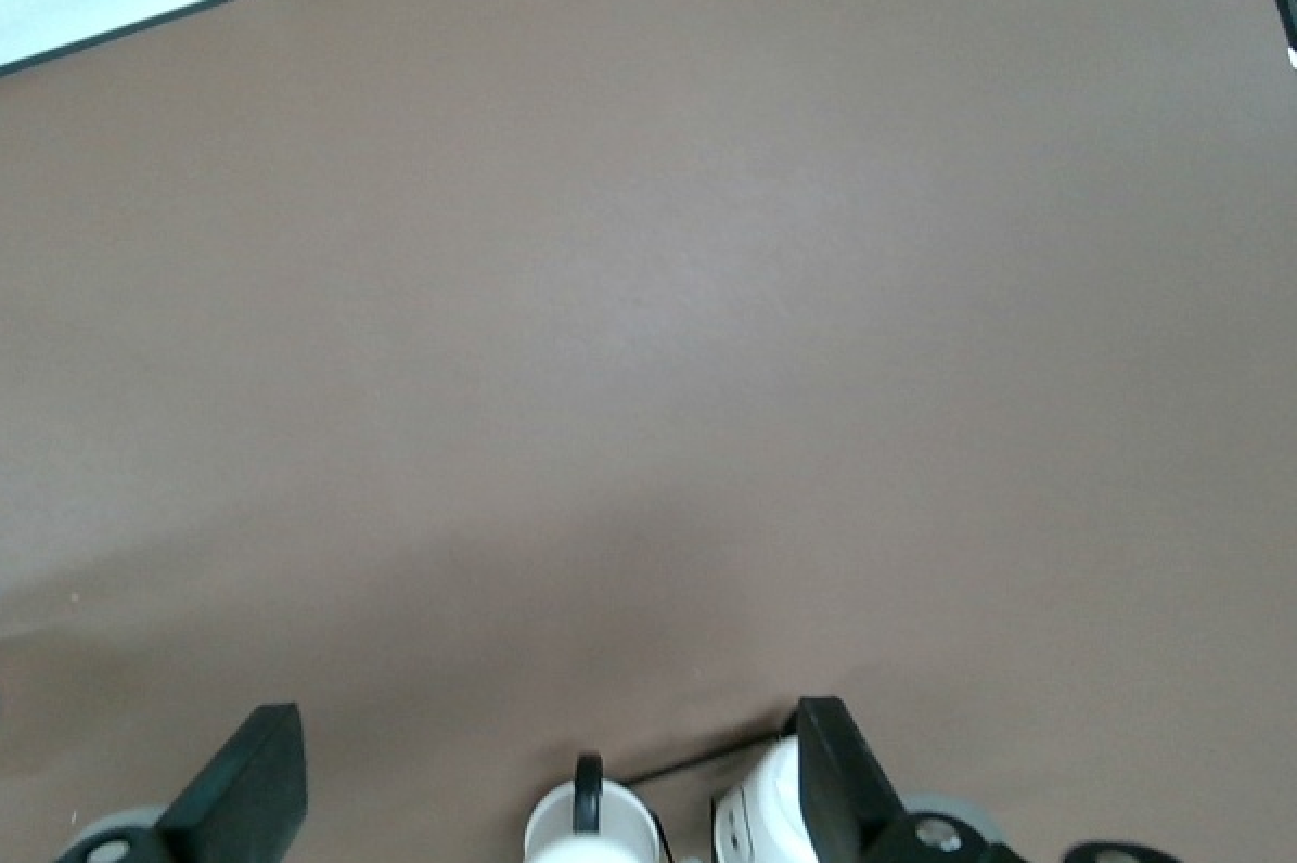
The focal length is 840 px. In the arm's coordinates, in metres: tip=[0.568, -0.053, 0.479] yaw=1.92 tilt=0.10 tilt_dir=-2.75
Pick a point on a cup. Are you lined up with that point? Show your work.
Cup: at (591, 833)
Where the gripper would land: (592, 480)
Gap right in the picture: about -0.003 m
Gap up in the picture: about -0.220 m
Picture right, in the arm's axes = (cos(yaw), sin(yaw)) = (cos(1.92), sin(1.92)) = (-0.342, 0.940)
Picture up, in the arm's axes = (-sin(yaw), cos(yaw)) = (-0.940, -0.342)
Move = gap right * picture right + gap up * picture up = -0.003 * (-0.342, 0.940) + (-0.220) * (-0.940, -0.342) = (0.208, 0.072) m
Target = tip + move = (0.568, -0.053) + (0.208, 0.072) = (0.776, 0.019) m
Length of the move = sqrt(0.208^2 + 0.072^2) = 0.220 m
Lined up (within 0.02 m)? 0.220 >= 0.02, so no
